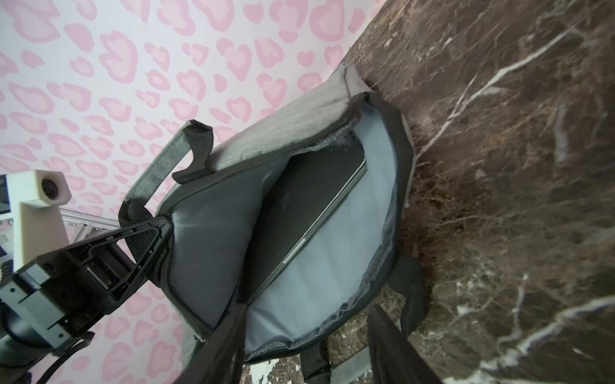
Q: Work out how much the end effector should move sideways and vertically to point at the strap at <315, 356>. Tell me briefly.
A: Roughly 10 millimeters right and 182 millimeters down.
Q: Tell the distance of the fingers tips to the laptop. Answer in a sentence.
A: It measures 247 millimeters.
Q: Estimate the straight-line distance from the gripper tips to the bag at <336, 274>. Tell me briefly.
A: 176 millimeters, roughly.
Q: How much more forward travel do the fingers need to be level with the strap at <315, 356>? Answer in a sentence.
A: It's 81 millimeters.
